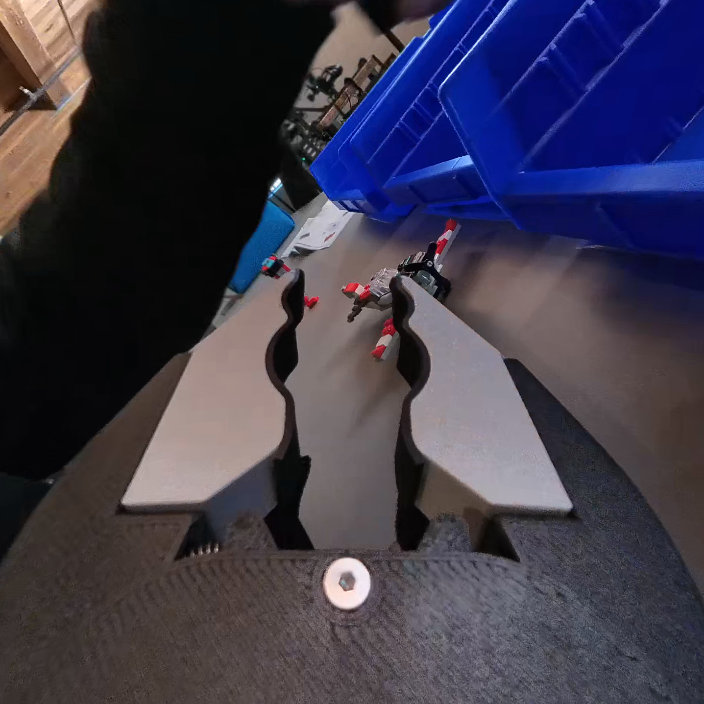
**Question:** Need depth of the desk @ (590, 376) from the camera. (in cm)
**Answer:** ~15.5 cm.

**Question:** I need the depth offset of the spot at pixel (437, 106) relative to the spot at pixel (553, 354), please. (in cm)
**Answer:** ~18.7 cm.

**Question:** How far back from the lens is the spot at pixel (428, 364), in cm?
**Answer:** ~9.3 cm.

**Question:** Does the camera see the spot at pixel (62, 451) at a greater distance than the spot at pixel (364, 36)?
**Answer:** Nope.

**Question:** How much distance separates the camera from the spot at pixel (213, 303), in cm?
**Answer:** ~27.9 cm.

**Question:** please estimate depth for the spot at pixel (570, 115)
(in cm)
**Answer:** ~16.8 cm.

